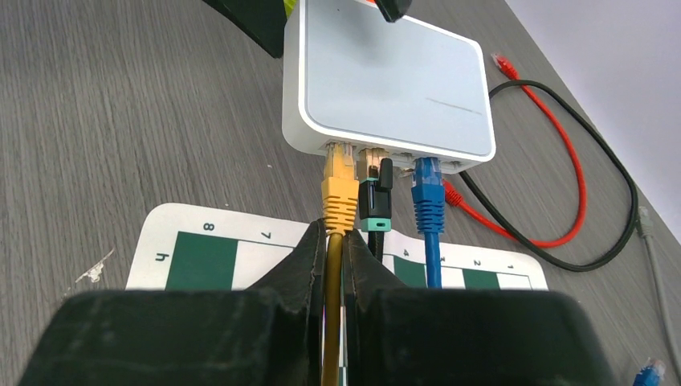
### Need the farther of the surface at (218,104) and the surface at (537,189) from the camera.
surface at (537,189)

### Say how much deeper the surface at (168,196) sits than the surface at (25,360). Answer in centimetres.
6.0

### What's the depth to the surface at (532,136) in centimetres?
42.2

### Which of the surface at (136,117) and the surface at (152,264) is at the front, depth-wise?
surface at (152,264)

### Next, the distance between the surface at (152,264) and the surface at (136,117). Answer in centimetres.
10.7

